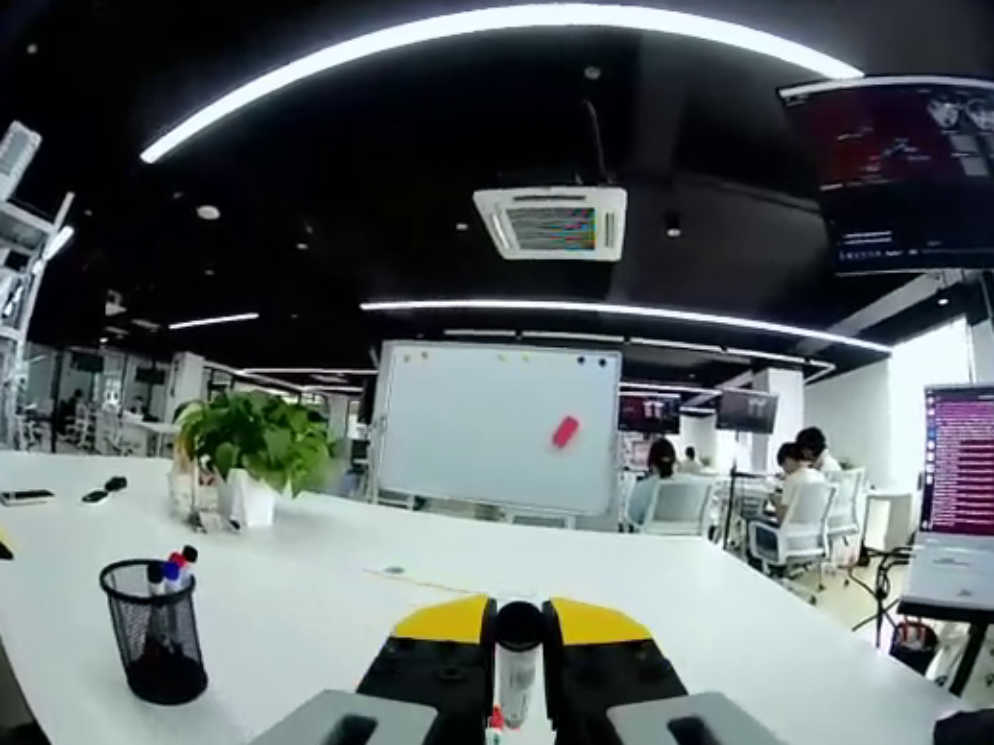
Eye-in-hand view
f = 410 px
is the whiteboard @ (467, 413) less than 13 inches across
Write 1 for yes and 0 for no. 0
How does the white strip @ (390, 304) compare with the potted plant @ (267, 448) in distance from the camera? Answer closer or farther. Farther
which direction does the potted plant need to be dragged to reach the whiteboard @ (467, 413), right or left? Right
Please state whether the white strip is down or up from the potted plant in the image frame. Up
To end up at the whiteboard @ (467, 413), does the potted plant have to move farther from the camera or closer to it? Farther
